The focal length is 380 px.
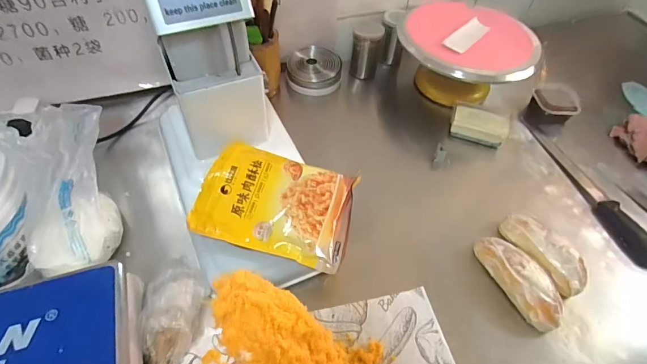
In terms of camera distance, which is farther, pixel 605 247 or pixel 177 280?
pixel 605 247

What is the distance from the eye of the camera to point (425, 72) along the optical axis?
877 mm

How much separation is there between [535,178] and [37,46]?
939 mm

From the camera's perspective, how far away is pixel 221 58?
55.0 cm

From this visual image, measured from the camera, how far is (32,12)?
2.080ft

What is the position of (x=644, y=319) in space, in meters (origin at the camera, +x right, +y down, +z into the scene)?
(0.476, 0.204, 0.565)

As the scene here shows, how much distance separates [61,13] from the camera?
653 millimetres

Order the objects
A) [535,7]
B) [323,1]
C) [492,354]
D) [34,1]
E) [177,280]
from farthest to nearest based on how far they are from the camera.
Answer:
1. [535,7]
2. [323,1]
3. [34,1]
4. [492,354]
5. [177,280]

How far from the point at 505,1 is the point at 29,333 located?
46.11 inches

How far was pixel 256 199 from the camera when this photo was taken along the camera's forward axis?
565mm

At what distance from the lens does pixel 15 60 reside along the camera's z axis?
26.66 inches

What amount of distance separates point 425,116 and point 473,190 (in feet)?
0.72

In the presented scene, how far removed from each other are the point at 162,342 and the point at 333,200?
0.29 metres

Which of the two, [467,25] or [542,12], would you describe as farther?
[542,12]

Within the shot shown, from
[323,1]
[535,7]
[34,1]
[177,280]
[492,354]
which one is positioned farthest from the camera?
[535,7]

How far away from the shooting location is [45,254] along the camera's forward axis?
499mm

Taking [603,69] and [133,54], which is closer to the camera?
[133,54]

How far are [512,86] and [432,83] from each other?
0.18m

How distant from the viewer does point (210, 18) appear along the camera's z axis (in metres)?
0.49

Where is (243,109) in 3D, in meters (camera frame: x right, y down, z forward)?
(-0.127, -0.115, 0.607)

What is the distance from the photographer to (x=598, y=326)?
560 millimetres

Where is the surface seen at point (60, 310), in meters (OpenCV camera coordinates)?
(-0.288, 0.141, 0.417)

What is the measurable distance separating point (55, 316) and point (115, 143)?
40.9 centimetres
